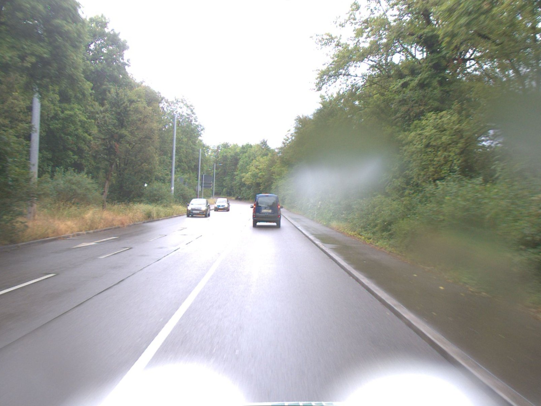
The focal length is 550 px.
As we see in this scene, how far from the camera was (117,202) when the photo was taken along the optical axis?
3325 centimetres

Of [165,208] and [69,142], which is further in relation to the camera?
[165,208]

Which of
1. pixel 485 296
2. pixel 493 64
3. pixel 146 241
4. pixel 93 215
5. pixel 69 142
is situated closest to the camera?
pixel 485 296

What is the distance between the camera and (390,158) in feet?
66.5

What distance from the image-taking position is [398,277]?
1060 cm

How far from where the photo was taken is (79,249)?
51.8ft

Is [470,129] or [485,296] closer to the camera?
[485,296]

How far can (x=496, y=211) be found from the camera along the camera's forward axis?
1014 centimetres

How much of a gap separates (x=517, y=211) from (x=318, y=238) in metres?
12.2

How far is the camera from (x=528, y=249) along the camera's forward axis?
8.49 m

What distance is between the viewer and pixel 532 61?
13296 millimetres

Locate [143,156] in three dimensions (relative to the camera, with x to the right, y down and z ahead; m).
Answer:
(-8.16, -2.82, 35.27)

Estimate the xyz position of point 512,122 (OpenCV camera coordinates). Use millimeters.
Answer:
(7003, -2232, 15634)

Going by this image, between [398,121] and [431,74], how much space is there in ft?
6.72

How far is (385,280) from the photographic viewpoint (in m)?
10.1

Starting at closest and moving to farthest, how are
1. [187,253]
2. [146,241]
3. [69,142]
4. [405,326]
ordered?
[405,326], [187,253], [146,241], [69,142]

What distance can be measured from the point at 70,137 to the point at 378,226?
26603 mm

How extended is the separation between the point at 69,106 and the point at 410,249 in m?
30.8

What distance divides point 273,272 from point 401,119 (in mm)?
9467

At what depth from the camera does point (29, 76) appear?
15.4 metres

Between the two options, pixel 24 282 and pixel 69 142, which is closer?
pixel 24 282

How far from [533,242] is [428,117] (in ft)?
31.0

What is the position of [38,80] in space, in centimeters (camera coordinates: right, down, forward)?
(-660, -334, 1572)
